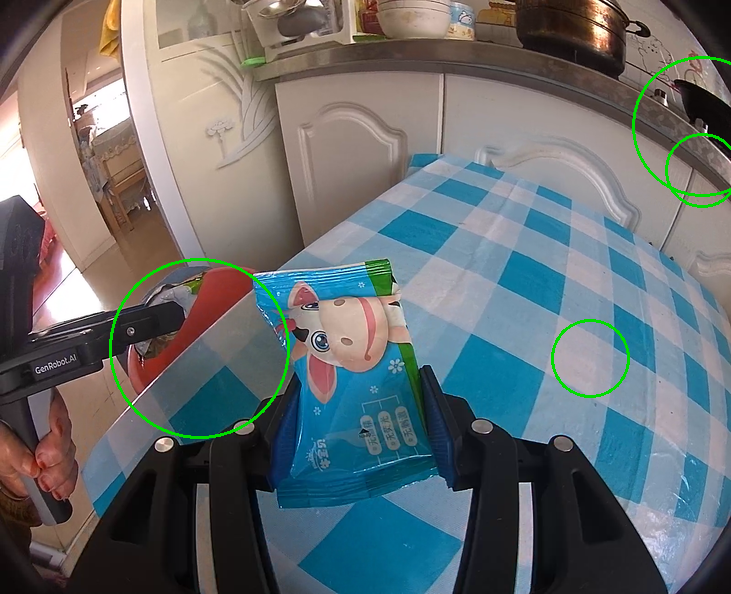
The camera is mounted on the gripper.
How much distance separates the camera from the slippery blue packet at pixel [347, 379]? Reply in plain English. I'd estimate 10.5cm.
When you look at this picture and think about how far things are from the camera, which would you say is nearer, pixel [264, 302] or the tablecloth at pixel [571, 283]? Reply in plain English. Pixel [264, 302] is nearer the lens.
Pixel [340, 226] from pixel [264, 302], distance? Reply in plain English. 15.7cm or so.
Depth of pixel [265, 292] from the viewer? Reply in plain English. Maybe 12.6cm.
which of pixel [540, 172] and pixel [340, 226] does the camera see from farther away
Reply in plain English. That's pixel [540, 172].
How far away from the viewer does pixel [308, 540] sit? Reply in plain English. I'd estimate 9.5cm.
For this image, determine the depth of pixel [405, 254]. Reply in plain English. Close to 22.8cm.
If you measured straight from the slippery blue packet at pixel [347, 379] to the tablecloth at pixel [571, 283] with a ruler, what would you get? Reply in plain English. Just about 21.7cm.
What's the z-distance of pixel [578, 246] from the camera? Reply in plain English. Estimated at 23.9cm.
